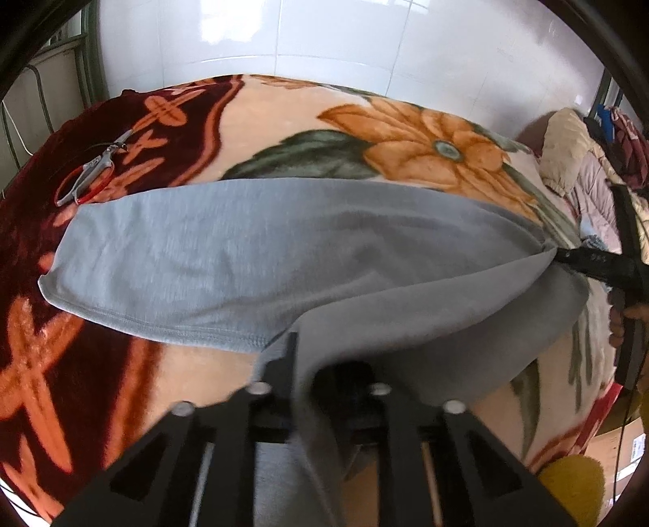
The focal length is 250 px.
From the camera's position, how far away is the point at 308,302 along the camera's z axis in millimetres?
159

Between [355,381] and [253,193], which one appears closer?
[355,381]

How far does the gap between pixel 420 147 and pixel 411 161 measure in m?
0.074

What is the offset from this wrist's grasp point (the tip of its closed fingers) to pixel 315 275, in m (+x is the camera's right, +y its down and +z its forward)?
(0.001, -0.036, 0.047)

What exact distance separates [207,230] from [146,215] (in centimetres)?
7.9

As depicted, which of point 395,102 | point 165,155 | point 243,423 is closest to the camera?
point 243,423

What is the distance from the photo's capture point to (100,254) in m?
0.171

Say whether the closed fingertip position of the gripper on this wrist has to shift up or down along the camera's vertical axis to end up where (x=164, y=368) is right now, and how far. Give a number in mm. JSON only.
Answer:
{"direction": "down", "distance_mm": 22}

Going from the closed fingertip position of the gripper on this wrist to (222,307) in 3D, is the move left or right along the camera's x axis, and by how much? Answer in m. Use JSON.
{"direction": "left", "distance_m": 0.060}

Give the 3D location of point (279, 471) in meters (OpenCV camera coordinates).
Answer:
(-0.019, 0.105, 0.103)

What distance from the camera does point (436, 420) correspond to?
6.3cm

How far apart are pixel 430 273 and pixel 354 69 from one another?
0.647 metres

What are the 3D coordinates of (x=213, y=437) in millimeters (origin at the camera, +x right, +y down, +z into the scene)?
(-32, 52, 63)

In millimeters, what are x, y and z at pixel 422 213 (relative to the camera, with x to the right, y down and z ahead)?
(114, -67, 238)

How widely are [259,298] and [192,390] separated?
0.074 m

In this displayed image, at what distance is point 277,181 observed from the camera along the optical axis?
237mm

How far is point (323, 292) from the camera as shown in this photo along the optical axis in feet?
0.545

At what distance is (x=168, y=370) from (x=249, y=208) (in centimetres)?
15.0

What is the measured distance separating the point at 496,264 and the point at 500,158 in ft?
1.458

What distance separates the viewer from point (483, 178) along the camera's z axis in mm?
372

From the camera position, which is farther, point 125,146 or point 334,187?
point 125,146

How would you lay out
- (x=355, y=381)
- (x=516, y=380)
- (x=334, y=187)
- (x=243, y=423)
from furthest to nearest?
1. (x=334, y=187)
2. (x=516, y=380)
3. (x=355, y=381)
4. (x=243, y=423)

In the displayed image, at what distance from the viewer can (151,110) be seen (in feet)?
1.090

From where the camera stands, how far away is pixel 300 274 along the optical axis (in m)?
0.178

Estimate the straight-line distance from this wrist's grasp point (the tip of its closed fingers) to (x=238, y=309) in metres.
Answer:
0.056

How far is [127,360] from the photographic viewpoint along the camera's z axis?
125 millimetres

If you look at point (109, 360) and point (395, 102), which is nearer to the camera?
point (109, 360)
